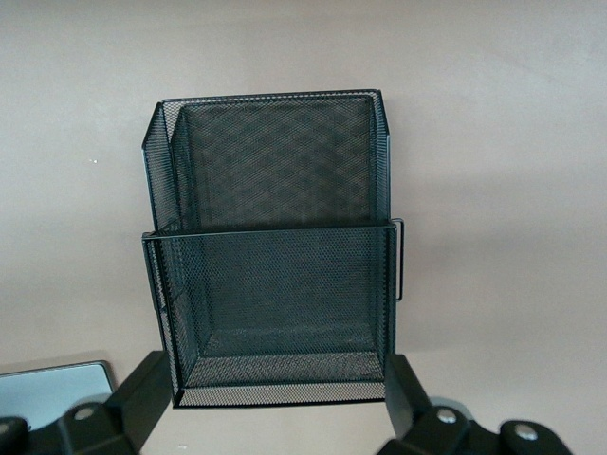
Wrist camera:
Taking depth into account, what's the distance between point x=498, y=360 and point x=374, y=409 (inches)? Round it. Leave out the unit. 8
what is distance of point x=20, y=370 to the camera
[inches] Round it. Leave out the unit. 22
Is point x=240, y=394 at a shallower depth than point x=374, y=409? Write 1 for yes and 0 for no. 1
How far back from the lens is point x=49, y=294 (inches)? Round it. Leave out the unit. 21
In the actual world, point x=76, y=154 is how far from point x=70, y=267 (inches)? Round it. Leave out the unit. 6
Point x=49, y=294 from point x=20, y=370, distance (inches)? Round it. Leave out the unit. 6
